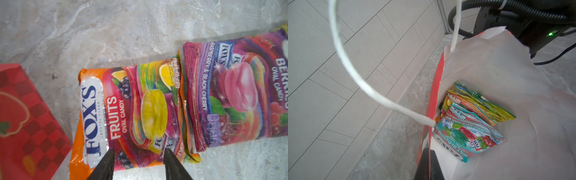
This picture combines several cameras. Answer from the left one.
Operator: What lateral and vertical jog brings the TCP onto the line toward the orange packet at <124, 109> in millimeters?
Robot: Approximately 15 mm left and 24 mm up.
Operator: How far in front of the end effector tip, along its axis, is the orange packet at <124, 109> in millimeters?
Robot: 35 mm forward.
